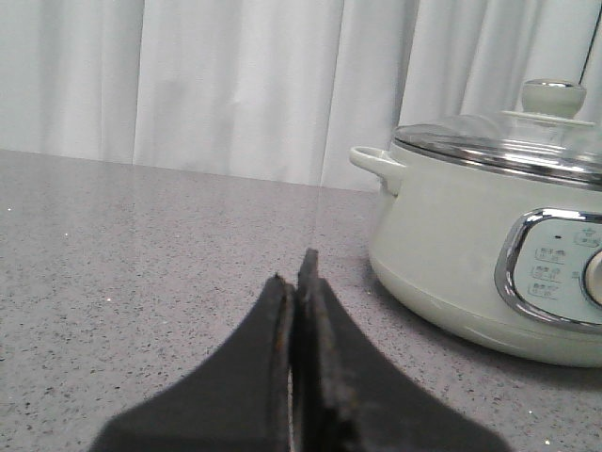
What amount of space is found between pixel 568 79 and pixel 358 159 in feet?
1.86

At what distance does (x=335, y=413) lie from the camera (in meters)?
0.07

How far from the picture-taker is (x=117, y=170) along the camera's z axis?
729 millimetres

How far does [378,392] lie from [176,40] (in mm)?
734

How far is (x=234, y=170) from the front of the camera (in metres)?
0.79

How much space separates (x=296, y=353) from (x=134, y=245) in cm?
37.7

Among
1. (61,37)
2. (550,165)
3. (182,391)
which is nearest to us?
(182,391)

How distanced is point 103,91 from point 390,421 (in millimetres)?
771

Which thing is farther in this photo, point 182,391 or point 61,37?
point 61,37

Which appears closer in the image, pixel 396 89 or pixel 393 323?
pixel 393 323

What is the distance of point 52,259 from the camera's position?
39.9 cm

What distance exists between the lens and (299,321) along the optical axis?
0.11 meters

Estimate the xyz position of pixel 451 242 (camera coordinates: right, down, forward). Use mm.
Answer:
(102, 25, 315)

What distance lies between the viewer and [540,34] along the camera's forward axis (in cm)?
73.0

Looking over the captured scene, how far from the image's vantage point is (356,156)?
0.37 m

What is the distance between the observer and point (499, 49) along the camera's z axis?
2.434 feet

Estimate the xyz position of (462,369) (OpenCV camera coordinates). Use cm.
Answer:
(10.7, 10.9, 30.9)

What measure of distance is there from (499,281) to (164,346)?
218 millimetres

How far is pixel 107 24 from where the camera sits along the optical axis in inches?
27.57

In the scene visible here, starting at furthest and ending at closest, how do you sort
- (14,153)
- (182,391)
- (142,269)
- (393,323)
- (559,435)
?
(14,153) → (142,269) → (393,323) → (559,435) → (182,391)

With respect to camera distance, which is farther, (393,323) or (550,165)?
(393,323)

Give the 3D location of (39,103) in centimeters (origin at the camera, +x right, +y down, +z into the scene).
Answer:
(-41.5, -16.2, 73.8)

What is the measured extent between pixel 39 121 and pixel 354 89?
0.51 metres
